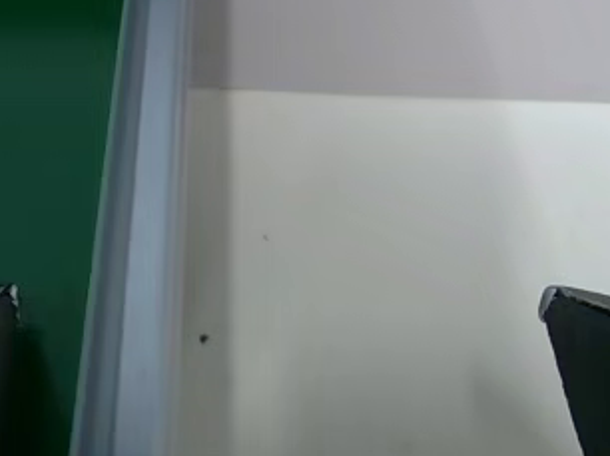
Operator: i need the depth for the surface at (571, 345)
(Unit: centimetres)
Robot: 10 centimetres
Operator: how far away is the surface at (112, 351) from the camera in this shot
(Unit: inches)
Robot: 4 inches
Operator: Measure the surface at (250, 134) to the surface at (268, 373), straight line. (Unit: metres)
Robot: 0.07 metres
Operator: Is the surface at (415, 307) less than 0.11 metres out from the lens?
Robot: No
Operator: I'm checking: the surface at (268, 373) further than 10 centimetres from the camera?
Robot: Yes
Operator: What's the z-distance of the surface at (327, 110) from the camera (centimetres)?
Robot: 20 centimetres
